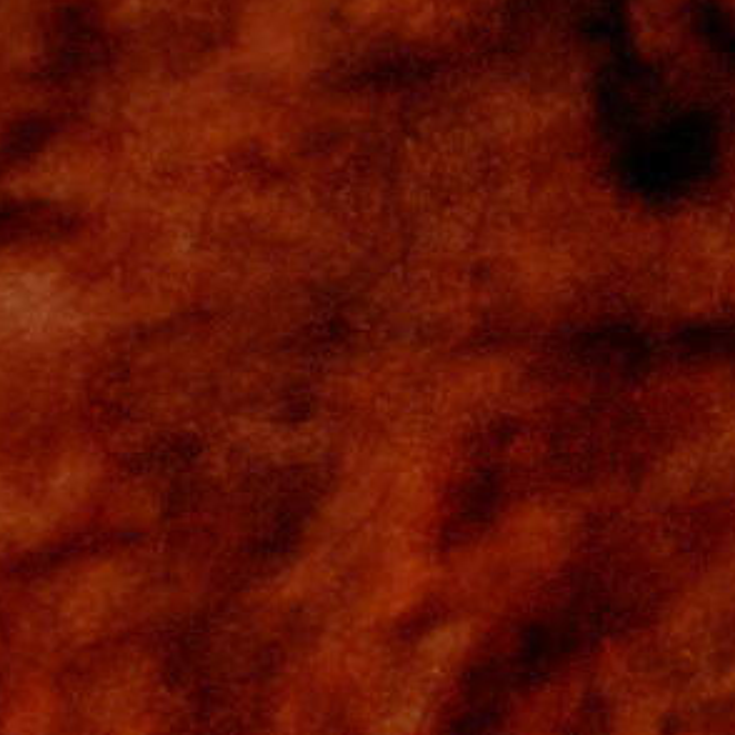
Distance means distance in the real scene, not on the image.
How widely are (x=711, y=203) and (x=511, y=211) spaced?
39 centimetres

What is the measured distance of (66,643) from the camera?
5.10ft

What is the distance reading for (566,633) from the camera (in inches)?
58.5

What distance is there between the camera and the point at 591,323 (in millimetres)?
1452

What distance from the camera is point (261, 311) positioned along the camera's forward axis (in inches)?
59.0

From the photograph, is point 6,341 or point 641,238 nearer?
point 641,238

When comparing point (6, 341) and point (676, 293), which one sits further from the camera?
point (6, 341)

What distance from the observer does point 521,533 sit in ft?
4.86

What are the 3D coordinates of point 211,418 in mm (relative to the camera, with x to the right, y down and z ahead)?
(-260, 89, 1514)

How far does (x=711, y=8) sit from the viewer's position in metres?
1.40

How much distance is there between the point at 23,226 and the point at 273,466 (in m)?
0.59

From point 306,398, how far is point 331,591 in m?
0.36

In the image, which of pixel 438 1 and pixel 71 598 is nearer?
pixel 438 1

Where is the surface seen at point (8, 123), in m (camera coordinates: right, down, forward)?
(-0.60, -0.42, 1.53)

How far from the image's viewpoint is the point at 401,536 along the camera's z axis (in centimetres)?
150

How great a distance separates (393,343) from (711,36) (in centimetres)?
84

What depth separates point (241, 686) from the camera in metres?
1.54

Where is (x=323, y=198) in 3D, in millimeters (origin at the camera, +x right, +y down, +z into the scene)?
(-66, -305, 1477)

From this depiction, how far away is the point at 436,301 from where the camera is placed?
1471mm

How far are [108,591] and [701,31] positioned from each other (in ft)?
4.88

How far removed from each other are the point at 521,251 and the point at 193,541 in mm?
788
